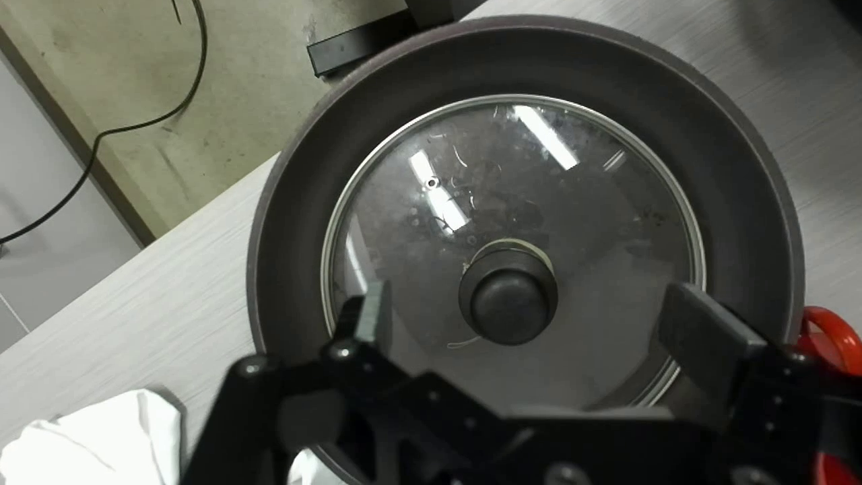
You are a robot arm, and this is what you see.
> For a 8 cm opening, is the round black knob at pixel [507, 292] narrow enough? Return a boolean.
True
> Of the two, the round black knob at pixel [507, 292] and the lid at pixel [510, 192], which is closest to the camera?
Between the lid at pixel [510, 192] and the round black knob at pixel [507, 292], the nearer to the camera turns out to be the round black knob.
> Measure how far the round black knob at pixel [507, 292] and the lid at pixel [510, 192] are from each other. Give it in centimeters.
distance from the round black knob at pixel [507, 292] to the lid at pixel [510, 192] is roughly 8.9 cm
